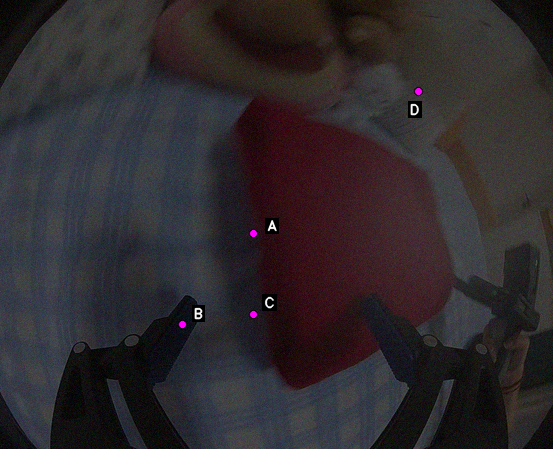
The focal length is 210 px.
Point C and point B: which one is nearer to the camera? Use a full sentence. Looking at point C and point B, the camera sits closer to point B.
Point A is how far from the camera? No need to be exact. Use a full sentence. From the lens, point A is about 19 centimeters away.
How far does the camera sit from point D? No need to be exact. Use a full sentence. Seen from the camera, point D lies at a depth of 32 centimeters.
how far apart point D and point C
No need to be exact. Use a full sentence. As the crow flies, point D to point C is 55 centimeters.
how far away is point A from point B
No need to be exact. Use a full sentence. Going straight from point B to point A covers 11 centimeters.
